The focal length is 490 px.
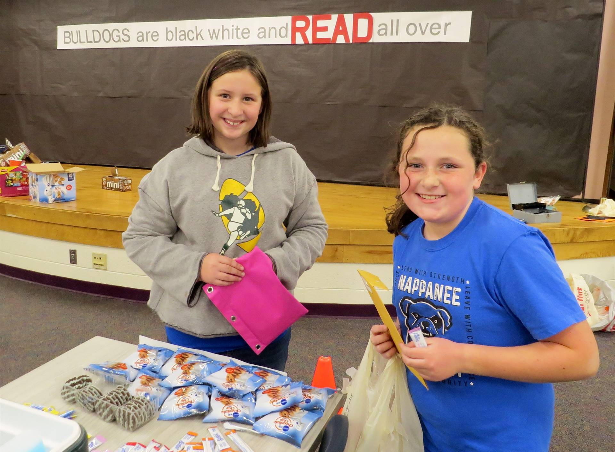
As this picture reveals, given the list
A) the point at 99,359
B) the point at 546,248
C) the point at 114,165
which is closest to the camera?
the point at 546,248

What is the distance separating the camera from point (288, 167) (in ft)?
4.59

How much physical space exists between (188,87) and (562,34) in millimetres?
3293

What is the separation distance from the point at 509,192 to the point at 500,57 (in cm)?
144

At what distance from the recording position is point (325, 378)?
180cm

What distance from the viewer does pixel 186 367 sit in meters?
1.08

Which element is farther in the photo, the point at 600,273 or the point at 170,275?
the point at 600,273

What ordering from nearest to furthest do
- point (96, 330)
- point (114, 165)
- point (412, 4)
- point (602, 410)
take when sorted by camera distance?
1. point (602, 410)
2. point (96, 330)
3. point (412, 4)
4. point (114, 165)

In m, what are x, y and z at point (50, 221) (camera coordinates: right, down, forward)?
(-1.64, -0.03, 3.15)

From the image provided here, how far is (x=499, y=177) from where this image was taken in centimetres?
418

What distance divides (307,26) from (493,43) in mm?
1573

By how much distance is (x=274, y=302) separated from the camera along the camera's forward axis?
126 centimetres

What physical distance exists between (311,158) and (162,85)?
167 cm

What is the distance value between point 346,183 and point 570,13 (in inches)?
87.8

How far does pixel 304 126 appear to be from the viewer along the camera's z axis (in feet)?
15.0

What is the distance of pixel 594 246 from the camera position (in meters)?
3.08

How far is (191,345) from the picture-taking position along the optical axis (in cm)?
136

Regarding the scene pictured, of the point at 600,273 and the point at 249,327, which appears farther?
the point at 600,273

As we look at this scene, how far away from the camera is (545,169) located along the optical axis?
4.11 metres

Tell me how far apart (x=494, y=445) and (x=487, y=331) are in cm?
22

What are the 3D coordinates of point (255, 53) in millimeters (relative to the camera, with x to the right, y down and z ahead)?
(-475, -1574, 4512)

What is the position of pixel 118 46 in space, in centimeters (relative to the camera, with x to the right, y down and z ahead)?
(-189, -179, 493)

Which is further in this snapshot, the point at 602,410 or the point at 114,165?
the point at 114,165
